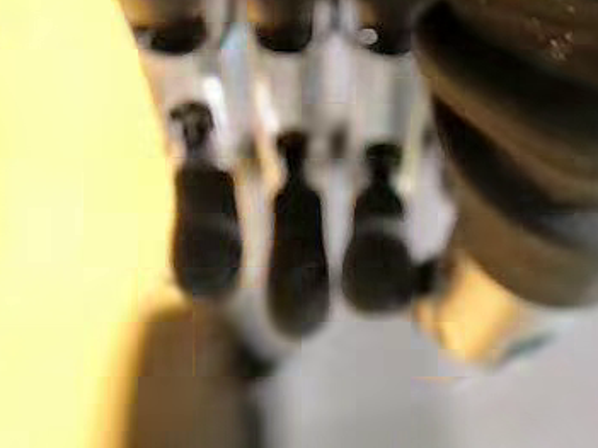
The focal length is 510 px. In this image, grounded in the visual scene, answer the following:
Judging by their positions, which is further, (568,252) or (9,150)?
(9,150)

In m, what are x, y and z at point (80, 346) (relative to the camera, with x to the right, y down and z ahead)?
(-0.072, 0.041, 0.170)

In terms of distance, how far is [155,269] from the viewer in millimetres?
200

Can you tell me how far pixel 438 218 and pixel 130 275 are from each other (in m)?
0.122

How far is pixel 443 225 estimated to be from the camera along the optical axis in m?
0.118

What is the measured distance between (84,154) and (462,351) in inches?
5.97

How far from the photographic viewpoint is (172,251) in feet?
0.348

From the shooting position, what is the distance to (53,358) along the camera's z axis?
0.163 metres

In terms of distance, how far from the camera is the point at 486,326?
0.089 metres

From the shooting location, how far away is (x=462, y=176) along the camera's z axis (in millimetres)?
68

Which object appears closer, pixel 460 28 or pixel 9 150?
pixel 460 28

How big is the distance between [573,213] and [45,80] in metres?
0.181

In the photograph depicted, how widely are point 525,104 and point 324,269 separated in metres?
0.057

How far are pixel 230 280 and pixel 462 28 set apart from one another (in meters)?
0.065

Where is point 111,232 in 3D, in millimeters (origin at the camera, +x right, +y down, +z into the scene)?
(-68, 4, 190)

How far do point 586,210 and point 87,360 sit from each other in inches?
6.19

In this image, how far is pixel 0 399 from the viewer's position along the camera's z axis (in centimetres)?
14.8

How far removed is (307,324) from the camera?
0.346 ft

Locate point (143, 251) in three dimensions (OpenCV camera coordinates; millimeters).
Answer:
(-59, 11, 198)

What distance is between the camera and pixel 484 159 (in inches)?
2.61
